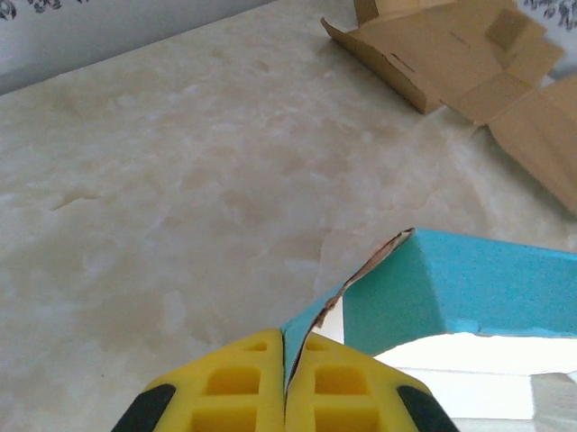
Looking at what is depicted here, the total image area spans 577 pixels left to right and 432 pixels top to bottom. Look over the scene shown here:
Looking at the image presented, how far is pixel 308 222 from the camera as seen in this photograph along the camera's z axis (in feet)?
0.903

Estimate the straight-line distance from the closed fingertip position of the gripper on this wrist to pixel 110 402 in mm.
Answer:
143

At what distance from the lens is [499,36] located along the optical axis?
0.515 meters

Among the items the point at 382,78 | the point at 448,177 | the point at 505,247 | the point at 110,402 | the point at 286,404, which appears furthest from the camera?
the point at 382,78

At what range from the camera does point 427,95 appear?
1.153 ft

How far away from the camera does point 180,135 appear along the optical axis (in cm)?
29.1

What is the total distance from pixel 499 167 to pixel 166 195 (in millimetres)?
335

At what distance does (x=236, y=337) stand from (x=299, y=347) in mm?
151

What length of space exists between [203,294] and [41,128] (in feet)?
0.586

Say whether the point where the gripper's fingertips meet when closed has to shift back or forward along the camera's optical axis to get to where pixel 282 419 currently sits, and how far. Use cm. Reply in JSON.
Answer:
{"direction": "back", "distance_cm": 3.9}

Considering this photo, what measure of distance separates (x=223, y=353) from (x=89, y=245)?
186 mm

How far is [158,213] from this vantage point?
24.9 cm

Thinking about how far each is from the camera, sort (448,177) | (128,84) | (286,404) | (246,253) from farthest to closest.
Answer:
1. (448,177)
2. (128,84)
3. (246,253)
4. (286,404)

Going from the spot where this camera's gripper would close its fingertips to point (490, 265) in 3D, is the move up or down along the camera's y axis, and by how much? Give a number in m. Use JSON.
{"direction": "up", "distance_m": 0.023}

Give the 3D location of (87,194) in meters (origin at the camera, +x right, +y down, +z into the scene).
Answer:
(-0.135, -0.017, 0.244)

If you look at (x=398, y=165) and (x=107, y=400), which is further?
(x=398, y=165)

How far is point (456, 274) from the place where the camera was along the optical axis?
0.082 m

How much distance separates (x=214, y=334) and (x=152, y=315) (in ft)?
0.126

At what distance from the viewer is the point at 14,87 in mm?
283

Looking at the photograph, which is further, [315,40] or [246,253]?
[315,40]

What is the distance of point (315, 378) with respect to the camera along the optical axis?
69 mm

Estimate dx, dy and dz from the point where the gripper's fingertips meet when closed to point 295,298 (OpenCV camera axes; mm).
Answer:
(8, 19, 146)

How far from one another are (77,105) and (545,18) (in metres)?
0.659

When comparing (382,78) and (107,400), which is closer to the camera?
(107,400)

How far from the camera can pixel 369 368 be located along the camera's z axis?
0.230ft

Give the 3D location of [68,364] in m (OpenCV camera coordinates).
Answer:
(-0.115, 0.079, 0.189)

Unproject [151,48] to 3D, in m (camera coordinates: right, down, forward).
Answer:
(-0.127, -0.165, 0.340)
